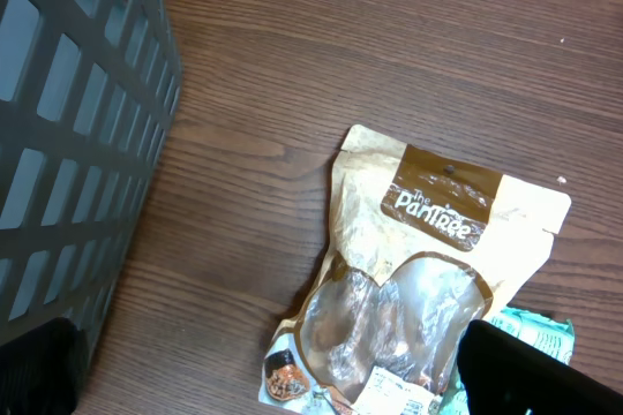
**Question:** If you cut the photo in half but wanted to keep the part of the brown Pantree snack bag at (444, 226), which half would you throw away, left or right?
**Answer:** Left.

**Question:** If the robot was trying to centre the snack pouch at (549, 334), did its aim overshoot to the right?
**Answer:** No.

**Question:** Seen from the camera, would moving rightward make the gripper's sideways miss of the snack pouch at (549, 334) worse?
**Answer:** No.

